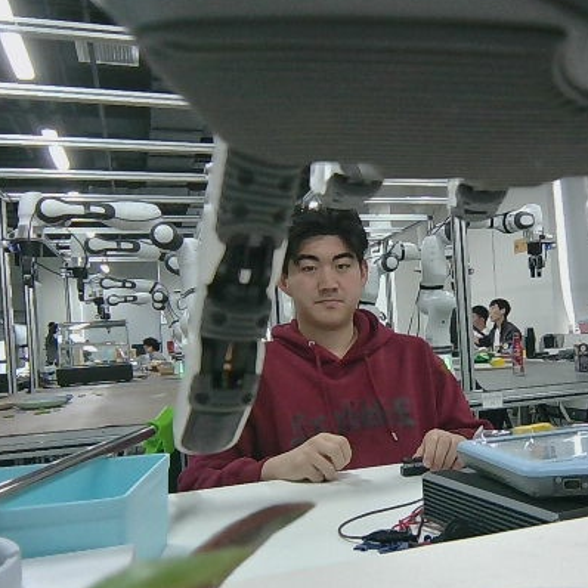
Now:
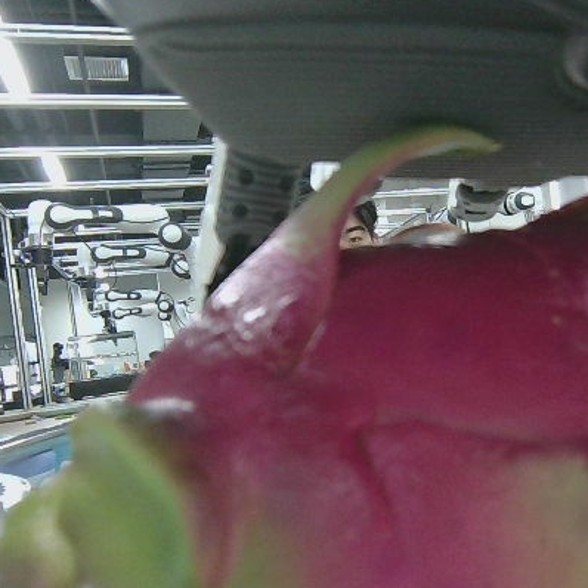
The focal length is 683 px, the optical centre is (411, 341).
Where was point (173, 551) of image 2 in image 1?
out of view
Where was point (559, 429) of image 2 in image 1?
out of view
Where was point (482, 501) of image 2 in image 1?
out of view
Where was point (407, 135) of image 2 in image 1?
moved
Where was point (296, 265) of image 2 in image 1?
out of view
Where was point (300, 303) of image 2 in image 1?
out of view
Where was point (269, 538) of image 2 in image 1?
out of view
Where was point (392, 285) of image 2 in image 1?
out of view
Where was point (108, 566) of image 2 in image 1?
out of view
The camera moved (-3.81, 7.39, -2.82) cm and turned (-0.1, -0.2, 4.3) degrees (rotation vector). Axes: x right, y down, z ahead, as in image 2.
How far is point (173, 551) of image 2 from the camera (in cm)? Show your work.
Match in image 1: out of view, so can't triangulate
Estimated depth ≈ 7.8 cm
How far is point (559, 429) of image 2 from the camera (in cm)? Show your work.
Match in image 1: out of view, so can't triangulate
Estimated depth ≈ 8.8 cm
